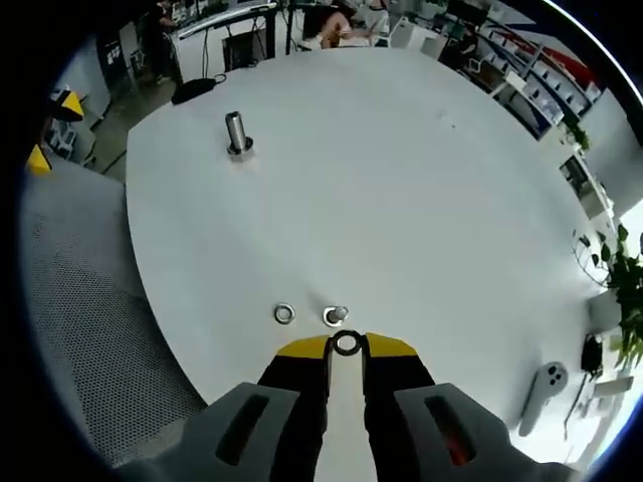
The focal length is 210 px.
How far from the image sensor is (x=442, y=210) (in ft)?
0.864

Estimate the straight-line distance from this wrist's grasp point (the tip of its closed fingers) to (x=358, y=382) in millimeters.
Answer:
93

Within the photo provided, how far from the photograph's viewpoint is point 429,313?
0.207 m

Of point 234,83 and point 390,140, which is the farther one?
point 234,83

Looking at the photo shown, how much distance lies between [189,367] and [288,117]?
36.6 centimetres

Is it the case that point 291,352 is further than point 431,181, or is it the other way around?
point 431,181

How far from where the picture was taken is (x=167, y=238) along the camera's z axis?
0.646 feet

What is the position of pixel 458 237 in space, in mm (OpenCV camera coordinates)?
(163, -5, 251)

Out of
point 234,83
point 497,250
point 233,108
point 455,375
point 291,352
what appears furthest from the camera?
point 234,83

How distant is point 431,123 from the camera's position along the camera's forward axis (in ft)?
1.150

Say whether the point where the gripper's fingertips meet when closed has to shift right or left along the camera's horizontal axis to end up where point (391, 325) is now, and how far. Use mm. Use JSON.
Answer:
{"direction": "right", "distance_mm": 44}

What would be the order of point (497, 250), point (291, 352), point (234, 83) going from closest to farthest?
1. point (291, 352)
2. point (497, 250)
3. point (234, 83)

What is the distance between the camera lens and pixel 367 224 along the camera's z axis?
0.238 metres

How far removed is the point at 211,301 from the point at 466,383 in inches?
12.00

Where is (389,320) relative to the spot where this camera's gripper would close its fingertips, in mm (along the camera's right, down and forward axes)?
(42, 25, 72)

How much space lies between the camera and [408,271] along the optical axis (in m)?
0.223

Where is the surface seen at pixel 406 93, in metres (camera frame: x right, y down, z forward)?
(0.164, -0.346, 0.390)

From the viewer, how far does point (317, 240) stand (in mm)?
222

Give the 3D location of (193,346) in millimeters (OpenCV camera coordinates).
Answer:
(-145, 107, 160)

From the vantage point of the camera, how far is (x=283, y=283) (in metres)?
0.200

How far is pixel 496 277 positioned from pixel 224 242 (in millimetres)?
354

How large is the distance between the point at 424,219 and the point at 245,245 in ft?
0.701

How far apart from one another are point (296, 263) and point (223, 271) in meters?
0.078

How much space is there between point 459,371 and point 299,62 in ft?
2.299

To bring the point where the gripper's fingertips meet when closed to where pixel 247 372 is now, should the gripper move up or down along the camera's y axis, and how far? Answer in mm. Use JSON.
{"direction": "down", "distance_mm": 69}

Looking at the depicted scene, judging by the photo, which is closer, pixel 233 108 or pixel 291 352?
pixel 291 352

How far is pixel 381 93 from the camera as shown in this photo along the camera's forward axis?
368mm
